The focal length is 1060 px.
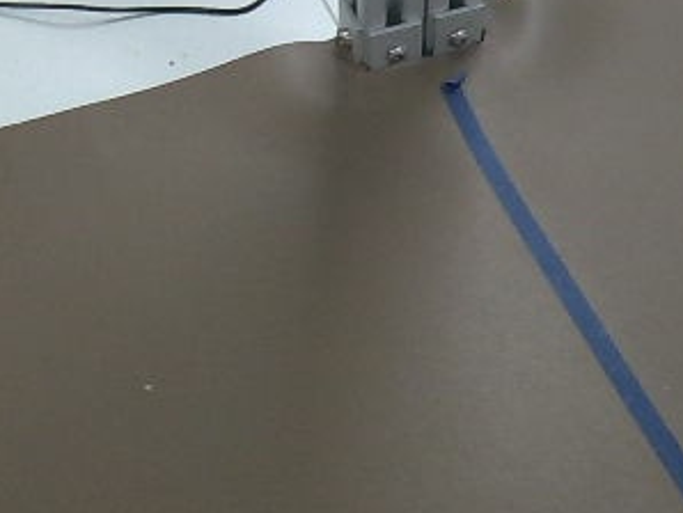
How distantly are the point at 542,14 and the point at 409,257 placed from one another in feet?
0.538

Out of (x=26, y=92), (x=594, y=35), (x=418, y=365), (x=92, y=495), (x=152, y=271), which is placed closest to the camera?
(x=92, y=495)

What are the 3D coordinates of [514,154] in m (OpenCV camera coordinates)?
(0.079, -0.046, 0.479)

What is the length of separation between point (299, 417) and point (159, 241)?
104 millimetres

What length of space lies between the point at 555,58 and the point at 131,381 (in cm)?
25.4

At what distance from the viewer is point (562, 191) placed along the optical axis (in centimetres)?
46.6

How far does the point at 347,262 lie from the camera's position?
0.447 m

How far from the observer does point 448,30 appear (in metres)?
0.499

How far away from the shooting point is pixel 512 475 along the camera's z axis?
38.8cm

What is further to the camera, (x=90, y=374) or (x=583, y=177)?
(x=583, y=177)

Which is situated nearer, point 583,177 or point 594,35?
point 583,177

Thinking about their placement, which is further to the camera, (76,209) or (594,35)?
(594,35)

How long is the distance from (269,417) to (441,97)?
18.1cm

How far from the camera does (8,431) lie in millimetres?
405

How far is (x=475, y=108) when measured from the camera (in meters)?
0.495

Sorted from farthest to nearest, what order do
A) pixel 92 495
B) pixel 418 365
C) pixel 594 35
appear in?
pixel 594 35, pixel 418 365, pixel 92 495

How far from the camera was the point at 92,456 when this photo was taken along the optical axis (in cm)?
39.8

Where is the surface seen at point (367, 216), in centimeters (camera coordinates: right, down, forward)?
(1.2, -1.7, 46.0)

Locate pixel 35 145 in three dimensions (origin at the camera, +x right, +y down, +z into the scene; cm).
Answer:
(-13.7, -5.0, 48.9)

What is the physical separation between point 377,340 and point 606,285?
99 mm

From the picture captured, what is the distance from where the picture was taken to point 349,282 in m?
0.441

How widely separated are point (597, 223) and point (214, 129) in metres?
0.178

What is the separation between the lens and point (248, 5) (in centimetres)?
69.6
